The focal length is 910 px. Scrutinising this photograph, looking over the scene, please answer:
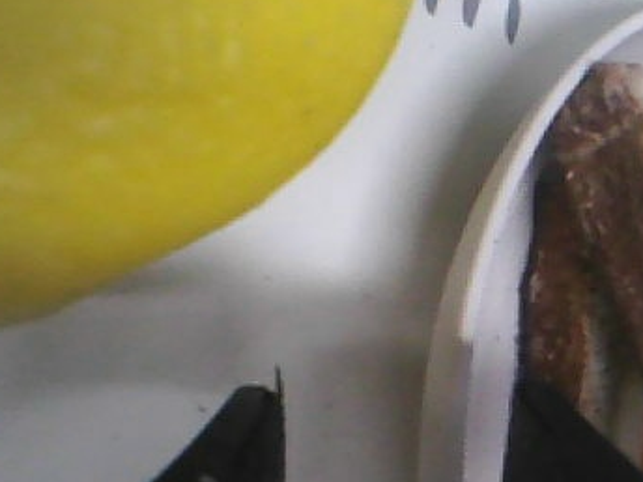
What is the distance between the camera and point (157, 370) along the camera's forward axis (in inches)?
5.43

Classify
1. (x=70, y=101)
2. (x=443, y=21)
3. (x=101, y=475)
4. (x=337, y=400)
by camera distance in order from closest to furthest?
(x=70, y=101) < (x=101, y=475) < (x=337, y=400) < (x=443, y=21)

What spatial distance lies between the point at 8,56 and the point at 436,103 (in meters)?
0.112

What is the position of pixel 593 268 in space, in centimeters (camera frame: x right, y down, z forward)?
(4.7, 0.5, 15.4)

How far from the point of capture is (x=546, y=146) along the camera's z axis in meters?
0.160

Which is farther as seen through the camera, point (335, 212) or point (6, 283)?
point (335, 212)

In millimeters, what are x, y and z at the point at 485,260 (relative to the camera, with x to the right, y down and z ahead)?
(25, 3, 141)

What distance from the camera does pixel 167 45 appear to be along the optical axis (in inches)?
3.19

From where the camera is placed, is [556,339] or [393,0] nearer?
[393,0]

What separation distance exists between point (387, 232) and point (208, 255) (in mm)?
36

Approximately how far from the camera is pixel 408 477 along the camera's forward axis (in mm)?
162

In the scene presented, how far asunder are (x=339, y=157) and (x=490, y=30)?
51mm

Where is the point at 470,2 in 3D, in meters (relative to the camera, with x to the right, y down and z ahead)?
(0.031, -0.049, 0.186)

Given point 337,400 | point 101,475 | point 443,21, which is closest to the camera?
point 101,475

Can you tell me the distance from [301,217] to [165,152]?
0.072 metres

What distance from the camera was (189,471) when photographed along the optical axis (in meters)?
0.092

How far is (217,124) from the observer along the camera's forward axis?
8.7 centimetres

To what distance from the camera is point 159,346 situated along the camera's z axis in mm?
138

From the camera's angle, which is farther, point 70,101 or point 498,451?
point 498,451

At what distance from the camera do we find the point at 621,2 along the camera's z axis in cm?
21.5

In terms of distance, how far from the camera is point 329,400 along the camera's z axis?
0.154m

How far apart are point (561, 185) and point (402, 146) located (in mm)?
31

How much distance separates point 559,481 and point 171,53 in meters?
0.056
